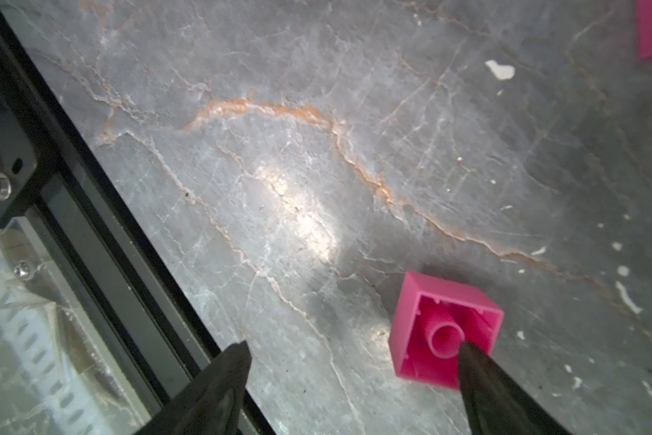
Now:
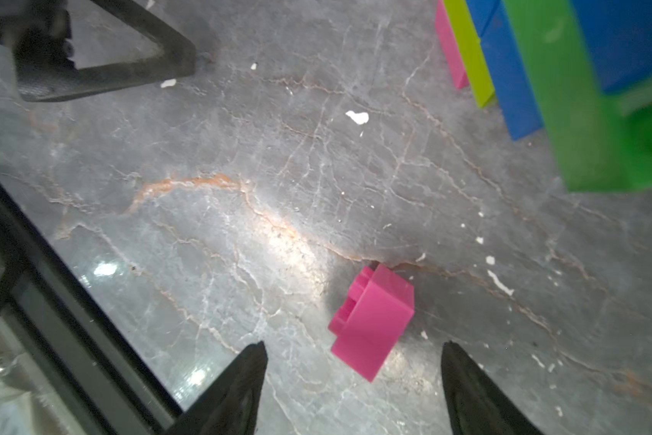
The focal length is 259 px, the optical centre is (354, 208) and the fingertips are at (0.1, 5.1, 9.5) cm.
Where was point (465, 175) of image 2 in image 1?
[620, 167]
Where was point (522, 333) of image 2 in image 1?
[638, 356]
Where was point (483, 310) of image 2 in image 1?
[598, 323]
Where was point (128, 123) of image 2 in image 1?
[202, 22]
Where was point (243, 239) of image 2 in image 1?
[325, 187]
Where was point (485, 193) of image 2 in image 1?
[639, 193]
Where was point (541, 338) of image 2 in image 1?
out of view
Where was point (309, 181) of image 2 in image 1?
[420, 137]
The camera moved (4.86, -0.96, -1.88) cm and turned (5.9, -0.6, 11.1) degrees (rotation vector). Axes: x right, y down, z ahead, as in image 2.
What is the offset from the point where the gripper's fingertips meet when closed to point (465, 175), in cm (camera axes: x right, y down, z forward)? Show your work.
Match in image 1: (620, 167)
Lens distortion: small
Without the rotation = (620, 167) rotated by (-5.9, 0.6, -11.1) degrees = (610, 144)
Disparity in x = 610 - 465 = 145 px
Pixels from centre = 610 - 354 = 256 px
Depth = (focal length * move right - pixels from centre * move ahead) / disparity = (259 * 4.86 - 256 * (-1.88)) / 145 = (1258.74 - (-481.28)) / 145 = 1740.02 / 145 = 12.0 cm
Right of the camera = (x - centre x) * depth / focal length = (465 - 354) * 12.0 / 259 = 5.1 cm
Down from the camera = (y - centre y) * depth / focal length = (175 - 208) * 12.0 / 259 = -1.5 cm
Offset = (right, down, depth) - fingertips = (5.1, -1.5, 12.0) - (0.1, 5.1, 9.5) = (5.0, -6.6, 2.5) cm
Between the fingers? no
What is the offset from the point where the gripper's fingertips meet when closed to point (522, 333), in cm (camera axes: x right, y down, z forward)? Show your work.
Match in image 1: (638, 356)
Lens distortion: small
Without the rotation = (638, 356) rotated by (-5.9, 0.6, -11.1) degrees = (688, 332)
Disparity in x = 688 - 522 = 166 px
Pixels from centre = 688 - 354 = 334 px
Depth = (focal length * move right - pixels from centre * move ahead) / disparity = (259 * 4.86 - 334 * (-1.88)) / 166 = (1258.74 - (-627.92)) / 166 = 1886.66 / 166 = 11.4 cm
Right of the camera ≈ 7.4 cm
Down from the camera ≈ 5.1 cm
Offset = (right, down, depth) - fingertips = (7.4, 5.1, 11.4) - (0.1, 5.1, 9.5) = (7.3, 0.0, 1.9) cm
Between the fingers? no
